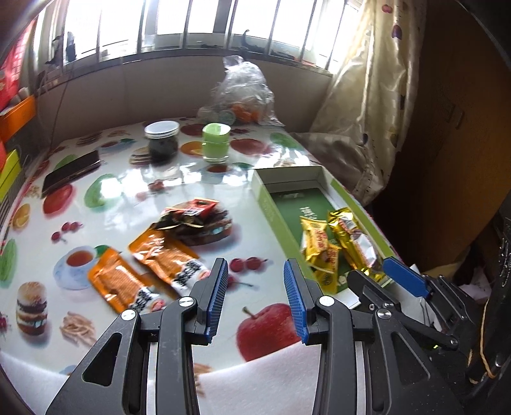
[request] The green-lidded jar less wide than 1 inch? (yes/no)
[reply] no
